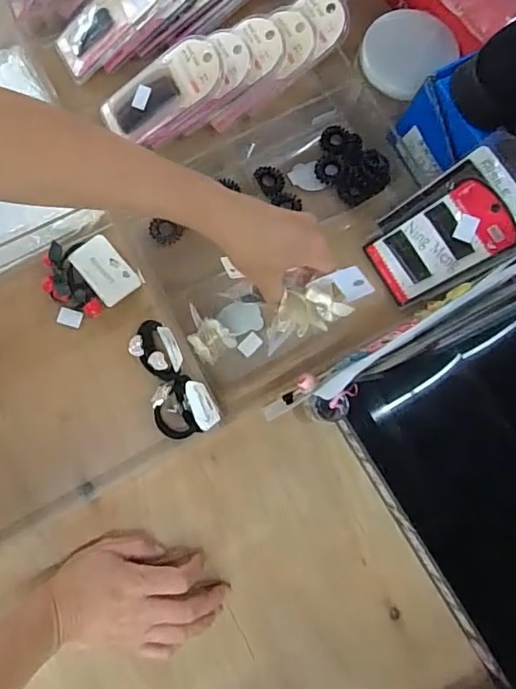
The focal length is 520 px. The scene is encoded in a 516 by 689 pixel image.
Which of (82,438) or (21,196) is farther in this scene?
(82,438)

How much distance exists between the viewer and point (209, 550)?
51.1cm

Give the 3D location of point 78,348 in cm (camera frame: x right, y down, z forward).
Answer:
(-18.2, 0.3, 52.1)

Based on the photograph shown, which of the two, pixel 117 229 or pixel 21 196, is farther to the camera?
pixel 117 229

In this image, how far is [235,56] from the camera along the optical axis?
49.4 cm

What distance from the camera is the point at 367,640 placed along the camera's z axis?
52.0cm

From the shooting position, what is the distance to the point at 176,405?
0.521m

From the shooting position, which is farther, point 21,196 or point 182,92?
point 182,92

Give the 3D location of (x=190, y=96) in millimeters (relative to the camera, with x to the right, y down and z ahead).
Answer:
(-68, -249, 497)

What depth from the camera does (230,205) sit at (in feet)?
1.204

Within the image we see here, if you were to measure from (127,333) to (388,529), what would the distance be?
1.015ft

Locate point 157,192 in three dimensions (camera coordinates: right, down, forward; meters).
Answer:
(-0.069, -0.104, 0.343)

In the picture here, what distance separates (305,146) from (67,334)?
323 millimetres

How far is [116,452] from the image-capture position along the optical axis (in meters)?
0.506

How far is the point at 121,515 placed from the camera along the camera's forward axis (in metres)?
0.500

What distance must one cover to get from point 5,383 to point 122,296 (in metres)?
0.143

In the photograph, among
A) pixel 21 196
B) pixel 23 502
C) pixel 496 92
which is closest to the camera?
pixel 21 196

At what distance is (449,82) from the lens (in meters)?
0.460

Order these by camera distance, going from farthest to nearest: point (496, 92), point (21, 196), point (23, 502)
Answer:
point (23, 502) > point (496, 92) > point (21, 196)

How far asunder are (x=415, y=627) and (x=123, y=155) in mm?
481

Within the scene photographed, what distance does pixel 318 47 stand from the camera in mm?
509

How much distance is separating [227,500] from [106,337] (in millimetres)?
197

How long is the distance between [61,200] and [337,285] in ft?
0.744
